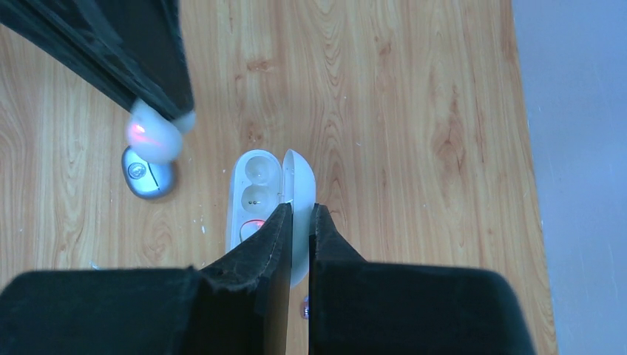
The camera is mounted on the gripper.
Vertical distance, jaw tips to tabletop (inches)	9
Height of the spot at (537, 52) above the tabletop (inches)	1
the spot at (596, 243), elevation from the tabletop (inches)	3
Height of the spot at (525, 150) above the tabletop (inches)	0
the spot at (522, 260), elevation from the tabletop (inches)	0
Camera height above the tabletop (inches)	15
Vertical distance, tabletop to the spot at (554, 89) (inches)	2
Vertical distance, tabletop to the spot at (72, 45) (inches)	12
